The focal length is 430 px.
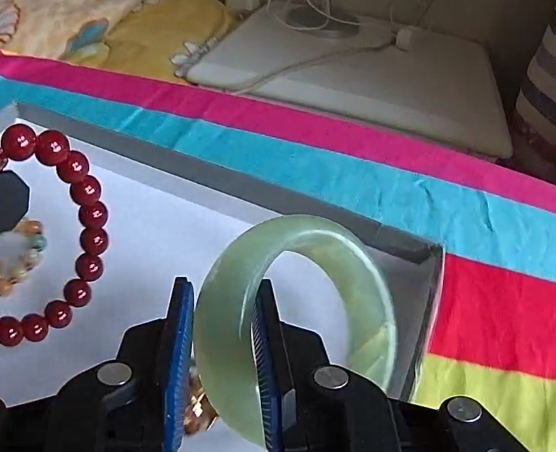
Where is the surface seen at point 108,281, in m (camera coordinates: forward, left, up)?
(0.203, 0.083, -0.029)

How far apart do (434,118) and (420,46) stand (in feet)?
0.857

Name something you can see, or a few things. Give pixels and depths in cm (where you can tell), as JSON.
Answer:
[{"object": "tray", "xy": [150, 229], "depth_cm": 22.8}, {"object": "pale green jade bangle", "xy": [290, 285]}]

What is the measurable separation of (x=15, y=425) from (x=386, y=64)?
74.3 centimetres

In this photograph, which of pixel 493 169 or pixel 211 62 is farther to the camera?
pixel 211 62

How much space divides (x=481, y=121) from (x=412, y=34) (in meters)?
0.244

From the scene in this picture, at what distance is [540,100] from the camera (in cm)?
57.4

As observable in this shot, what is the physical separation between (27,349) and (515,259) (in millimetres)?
270

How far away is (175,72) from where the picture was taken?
67.3cm

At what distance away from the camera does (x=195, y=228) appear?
23.1cm

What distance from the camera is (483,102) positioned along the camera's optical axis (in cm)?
64.4

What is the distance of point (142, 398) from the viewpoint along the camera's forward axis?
0.246 feet

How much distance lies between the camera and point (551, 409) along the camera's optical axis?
0.559 ft

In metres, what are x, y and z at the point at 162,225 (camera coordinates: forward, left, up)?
(0.231, 0.063, 0.000)

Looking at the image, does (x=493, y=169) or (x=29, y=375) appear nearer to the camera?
(x=29, y=375)

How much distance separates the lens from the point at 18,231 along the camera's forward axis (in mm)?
210

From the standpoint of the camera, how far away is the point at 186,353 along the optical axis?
9.7 cm

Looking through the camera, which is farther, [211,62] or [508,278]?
[211,62]
